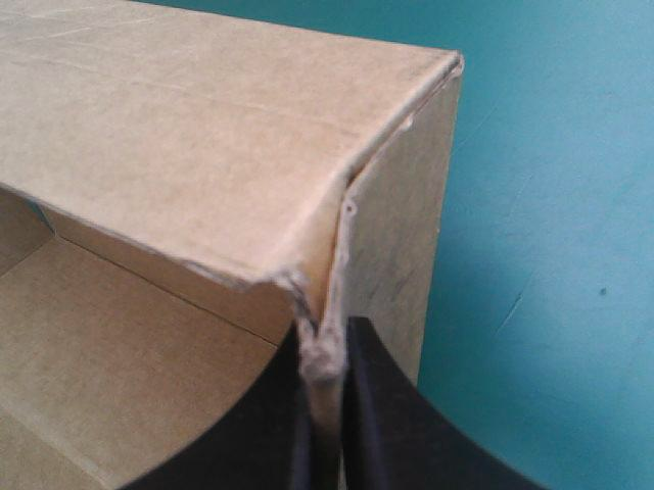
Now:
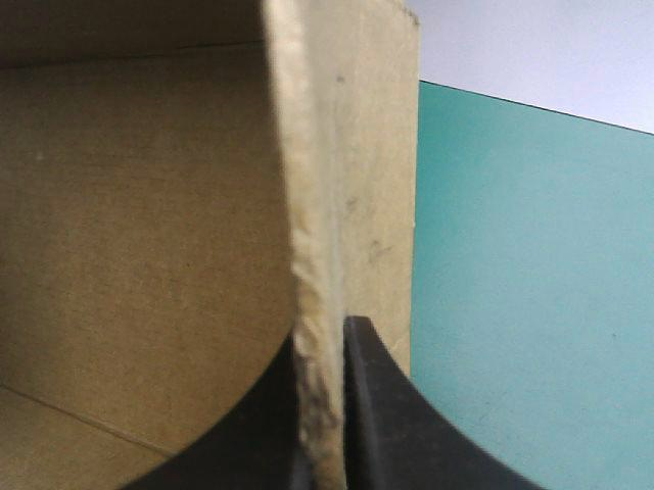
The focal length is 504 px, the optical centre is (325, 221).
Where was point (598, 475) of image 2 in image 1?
[628, 161]
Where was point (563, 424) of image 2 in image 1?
[573, 108]
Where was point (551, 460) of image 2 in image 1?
[555, 159]
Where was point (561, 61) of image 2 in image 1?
out of view
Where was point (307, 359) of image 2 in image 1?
moved
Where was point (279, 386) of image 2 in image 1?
on the gripper
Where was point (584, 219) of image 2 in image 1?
out of view
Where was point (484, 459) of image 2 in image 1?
on the gripper
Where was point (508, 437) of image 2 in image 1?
[493, 145]
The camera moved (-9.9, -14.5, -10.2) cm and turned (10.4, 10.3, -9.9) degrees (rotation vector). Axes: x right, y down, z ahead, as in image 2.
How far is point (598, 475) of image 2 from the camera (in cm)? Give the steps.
Match in image 1: (628, 161)
Lens distortion: small
Corrected for the turn = (628, 161) rotated by (-10.4, -10.3, 9.9) degrees = (514, 295)
Parallax in y = 295 - 475 = -180 px
Pixels from centre = 295 - 221 = 74 px
Depth = (focal length * move down - pixels from centre * move ahead) / parallax = (504 * (-14.5) - 74 * (-10.2)) / (-180) = (-7308 - (-754.8)) / (-180) = -6553.2 / (-180) = 36.4 cm
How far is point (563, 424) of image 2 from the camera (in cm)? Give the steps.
Match in image 1: (573, 108)
Lens distortion: small
Corrected for the turn = (573, 108) rotated by (-10.4, -10.3, 9.9) degrees = (472, 238)
Parallax in y = 238 - 424 = -186 px
Pixels from centre = 238 - 221 = 17 px
Depth = (focal length * move down - pixels from centre * move ahead) / parallax = (504 * (-14.5) - 17 * (-10.2)) / (-186) = (-7308 - (-173.4)) / (-186) = -7134.6 / (-186) = 38.4 cm
